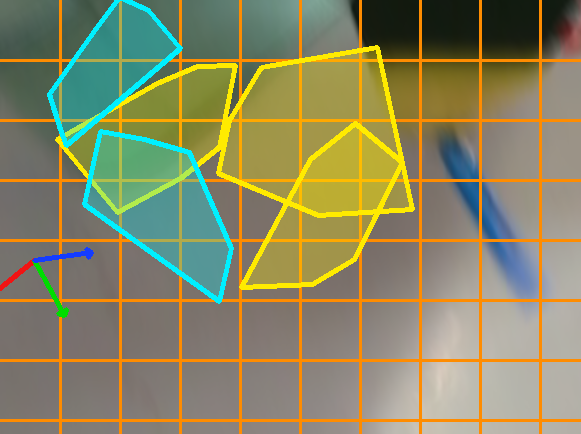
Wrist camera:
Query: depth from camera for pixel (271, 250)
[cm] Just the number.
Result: 37.6
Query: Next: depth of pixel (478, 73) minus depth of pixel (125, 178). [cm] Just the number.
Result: -28.4
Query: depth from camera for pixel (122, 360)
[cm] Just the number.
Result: 37.5
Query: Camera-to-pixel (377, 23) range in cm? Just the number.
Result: 16.2
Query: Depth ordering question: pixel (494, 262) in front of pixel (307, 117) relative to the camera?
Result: Yep
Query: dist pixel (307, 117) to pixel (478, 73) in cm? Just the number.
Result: 25.3
